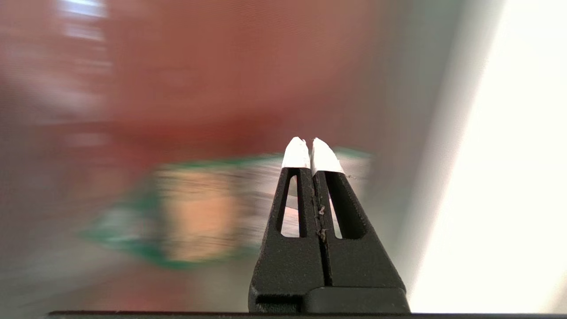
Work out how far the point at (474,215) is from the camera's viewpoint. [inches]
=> Close to 16.7 in.
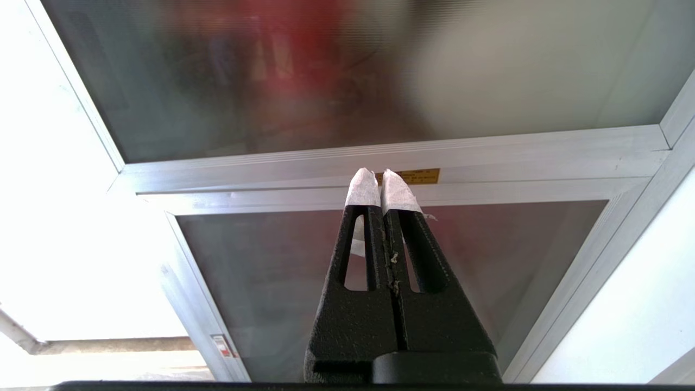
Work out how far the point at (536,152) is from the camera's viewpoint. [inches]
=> Close to 14.7 in.
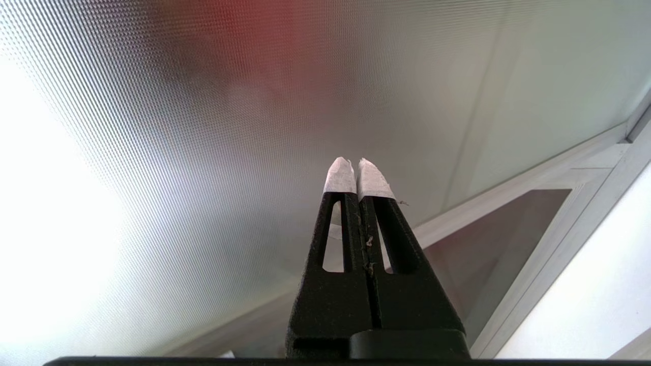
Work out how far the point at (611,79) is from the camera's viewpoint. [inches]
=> Close to 13.1 in.
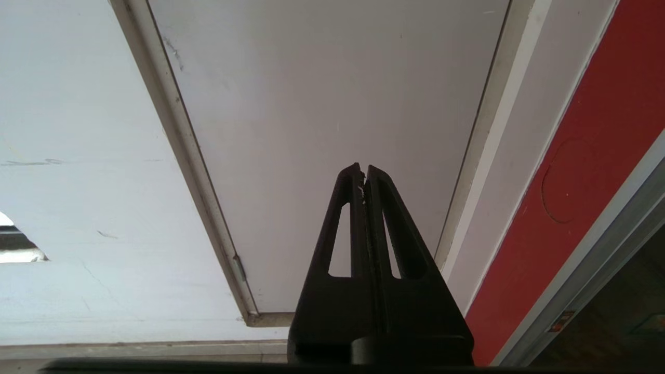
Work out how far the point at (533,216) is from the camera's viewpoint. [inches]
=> Close to 24.9 in.
